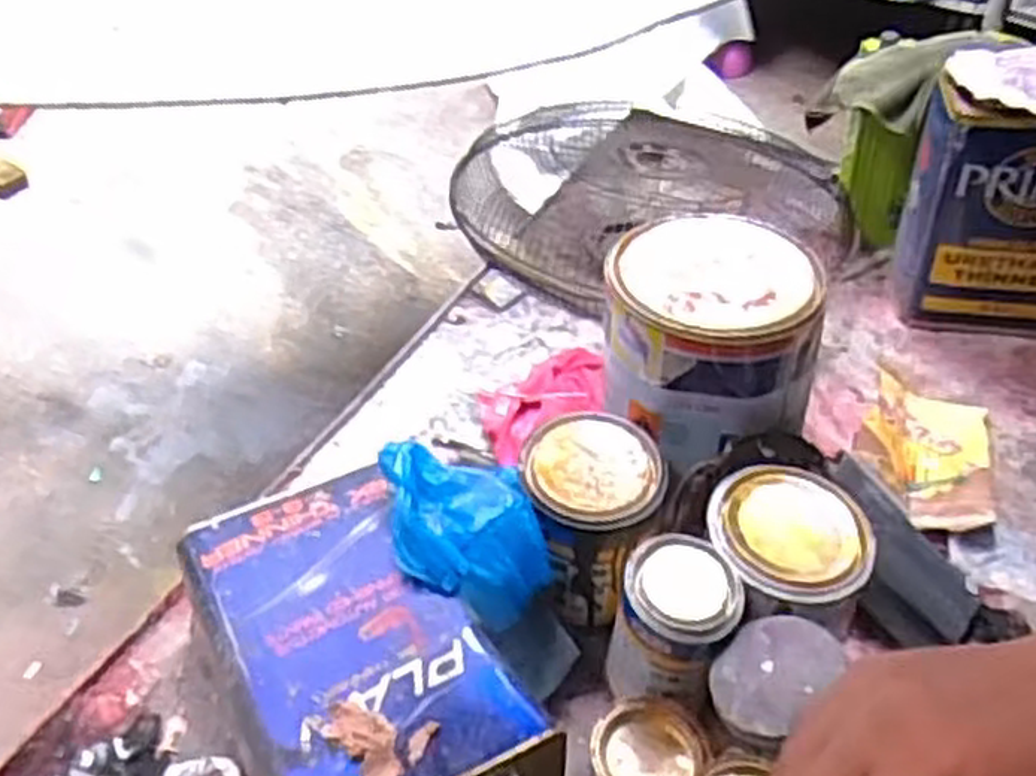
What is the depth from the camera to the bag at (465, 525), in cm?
67.0
